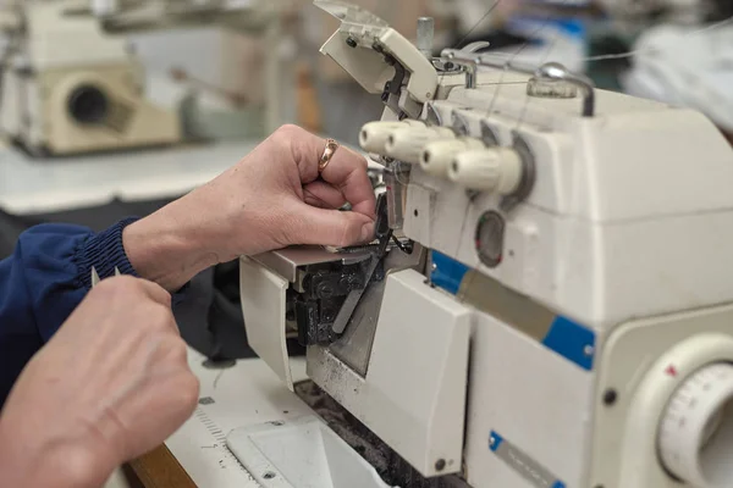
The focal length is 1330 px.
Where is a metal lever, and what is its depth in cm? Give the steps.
Position in the image: (370, 269)
Endpoints: (340, 333), (385, 194)
Apparent size = sqrt((385 - 340)**2 + (333 - 194)**2) = 146 px
Real size ~ 7.5 cm
Depth = focal length * real size / apparent size = 1330 * 7.5 / 146 = 68.3 cm
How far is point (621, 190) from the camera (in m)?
0.55
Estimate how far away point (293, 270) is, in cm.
68.4
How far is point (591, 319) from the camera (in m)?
0.54
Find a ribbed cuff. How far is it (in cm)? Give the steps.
Position in the image: (109, 256)
Endpoints: (80, 247), (188, 287)
Apparent size = sqrt((188 - 80)**2 + (287 - 247)**2) = 115 px
Real size ~ 6.5 cm
Depth = focal length * real size / apparent size = 1330 * 6.5 / 115 = 75.2 cm
